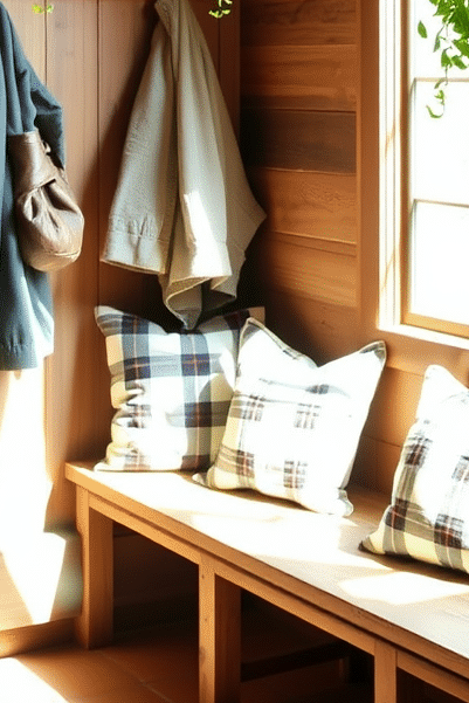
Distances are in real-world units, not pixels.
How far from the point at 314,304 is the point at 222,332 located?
0.26 meters

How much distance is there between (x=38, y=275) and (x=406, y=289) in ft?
3.16

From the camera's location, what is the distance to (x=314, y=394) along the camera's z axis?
12.4ft

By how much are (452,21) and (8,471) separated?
6.99ft

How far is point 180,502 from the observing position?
3.80 m

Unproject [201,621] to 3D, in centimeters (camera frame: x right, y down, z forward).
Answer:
(-7, 62, 368)

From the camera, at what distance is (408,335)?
3.69m

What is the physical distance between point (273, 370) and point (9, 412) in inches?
28.9

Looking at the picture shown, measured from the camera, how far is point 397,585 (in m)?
3.18

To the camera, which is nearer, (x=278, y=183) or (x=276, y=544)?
(x=276, y=544)

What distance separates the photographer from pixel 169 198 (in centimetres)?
410

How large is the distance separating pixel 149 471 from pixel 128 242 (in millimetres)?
600

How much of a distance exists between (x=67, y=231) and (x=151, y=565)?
1.03 metres

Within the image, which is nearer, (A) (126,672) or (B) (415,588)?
(B) (415,588)

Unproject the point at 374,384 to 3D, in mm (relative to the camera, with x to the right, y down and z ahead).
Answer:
(340, 79, 3741)

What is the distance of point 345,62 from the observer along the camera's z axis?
3847 millimetres

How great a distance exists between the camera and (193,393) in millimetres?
4081

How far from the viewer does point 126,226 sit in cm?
408

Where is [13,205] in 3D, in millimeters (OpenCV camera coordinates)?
(-556, -369, 3896)

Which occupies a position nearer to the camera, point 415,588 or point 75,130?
point 415,588

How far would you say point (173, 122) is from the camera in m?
4.10
